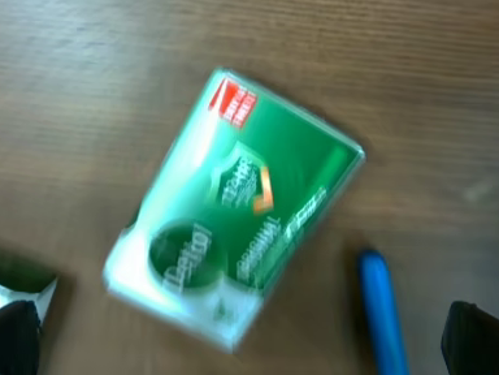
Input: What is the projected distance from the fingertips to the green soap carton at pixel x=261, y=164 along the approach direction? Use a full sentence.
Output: The green soap carton at pixel x=261, y=164 lies ahead of the gripper tips, along the gripper axis, by 0.053 metres.
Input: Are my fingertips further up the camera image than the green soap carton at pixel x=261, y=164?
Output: No.
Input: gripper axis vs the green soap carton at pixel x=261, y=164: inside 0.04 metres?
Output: Yes
